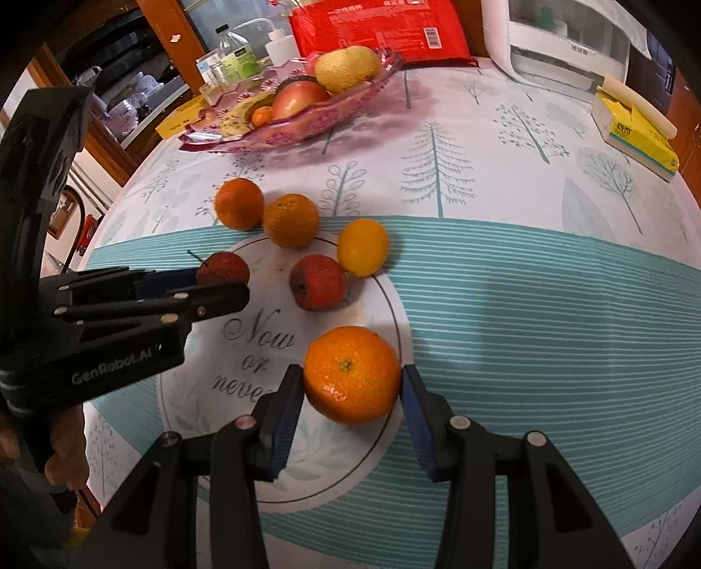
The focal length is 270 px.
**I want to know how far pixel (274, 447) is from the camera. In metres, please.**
0.066 metres.

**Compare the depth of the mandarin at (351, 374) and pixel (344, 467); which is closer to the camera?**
The mandarin at (351, 374).

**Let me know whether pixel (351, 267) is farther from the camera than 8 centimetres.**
Yep.

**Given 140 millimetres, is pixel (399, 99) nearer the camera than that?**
Nope.

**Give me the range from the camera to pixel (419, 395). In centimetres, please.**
8.8 centimetres.

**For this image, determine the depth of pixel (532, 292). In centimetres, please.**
14.0 centimetres.

